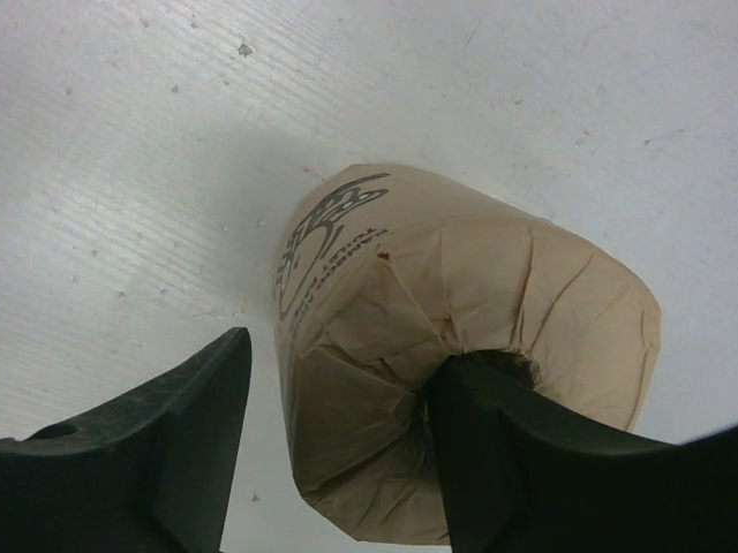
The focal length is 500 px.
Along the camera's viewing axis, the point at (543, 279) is 120mm out.
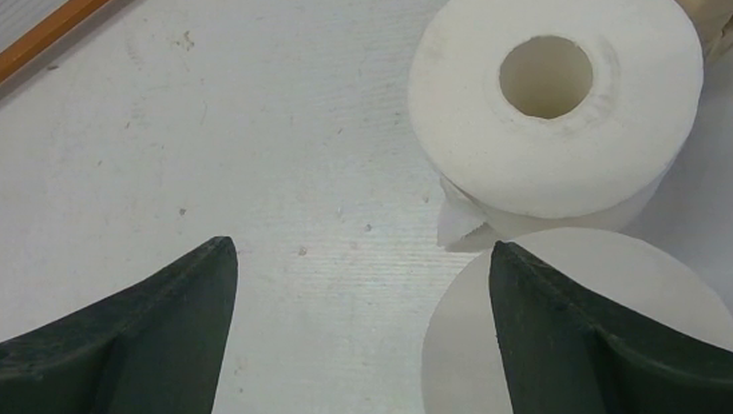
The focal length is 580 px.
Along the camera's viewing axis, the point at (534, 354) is 108mm out.
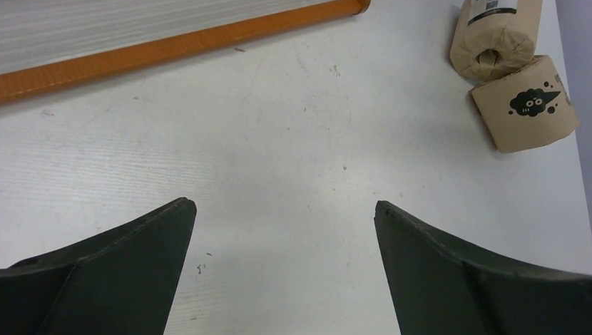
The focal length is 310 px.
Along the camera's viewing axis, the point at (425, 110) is 459mm out.
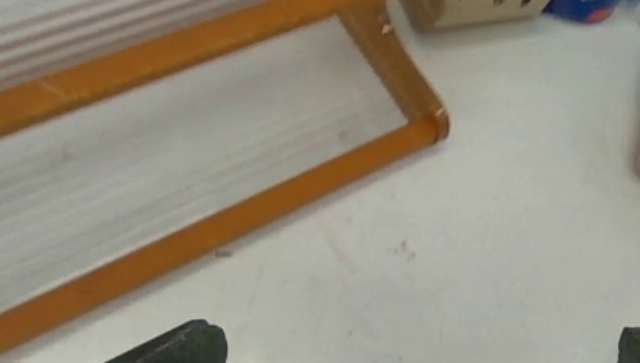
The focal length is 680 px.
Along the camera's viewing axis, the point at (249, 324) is 452mm out.
